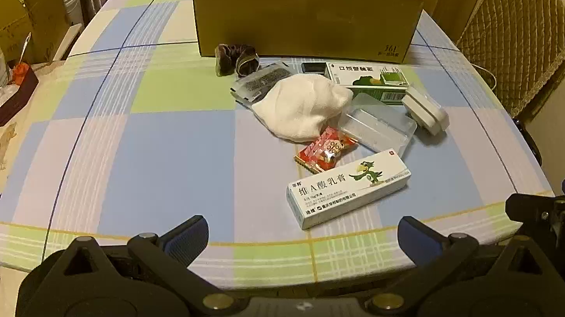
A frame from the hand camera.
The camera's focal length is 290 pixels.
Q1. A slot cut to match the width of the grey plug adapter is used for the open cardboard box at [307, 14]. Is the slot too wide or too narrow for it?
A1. too narrow

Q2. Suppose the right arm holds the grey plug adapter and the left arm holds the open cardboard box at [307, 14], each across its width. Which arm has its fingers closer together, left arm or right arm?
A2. right arm

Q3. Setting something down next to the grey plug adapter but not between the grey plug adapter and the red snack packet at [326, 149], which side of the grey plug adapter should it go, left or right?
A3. right

